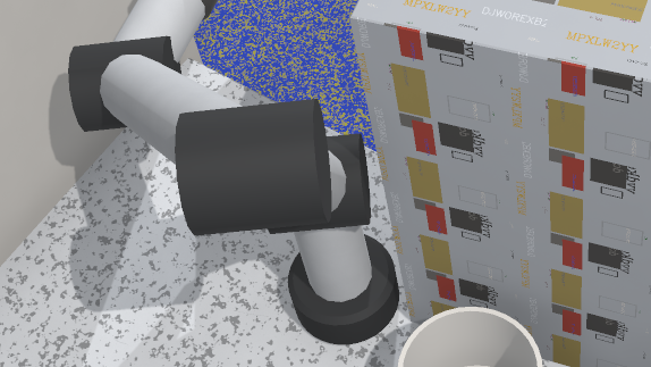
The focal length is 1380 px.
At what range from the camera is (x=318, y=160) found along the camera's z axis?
0.570 metres

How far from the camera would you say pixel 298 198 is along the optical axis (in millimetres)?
567

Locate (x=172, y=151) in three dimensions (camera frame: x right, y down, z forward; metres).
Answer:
(-0.072, -0.015, 0.653)

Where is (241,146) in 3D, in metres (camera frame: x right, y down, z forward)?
(-0.035, -0.015, 0.566)

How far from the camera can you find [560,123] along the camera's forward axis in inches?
25.79

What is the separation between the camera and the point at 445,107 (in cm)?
68.1

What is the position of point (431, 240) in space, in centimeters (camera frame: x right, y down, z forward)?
(6.2, 3.3, 79.8)

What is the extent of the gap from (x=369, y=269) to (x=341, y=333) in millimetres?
45

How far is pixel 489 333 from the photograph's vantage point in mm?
831

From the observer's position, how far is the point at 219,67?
1.999 meters

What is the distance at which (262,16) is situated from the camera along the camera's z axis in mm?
2042

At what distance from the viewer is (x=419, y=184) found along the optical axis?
752 millimetres

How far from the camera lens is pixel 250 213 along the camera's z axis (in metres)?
0.573
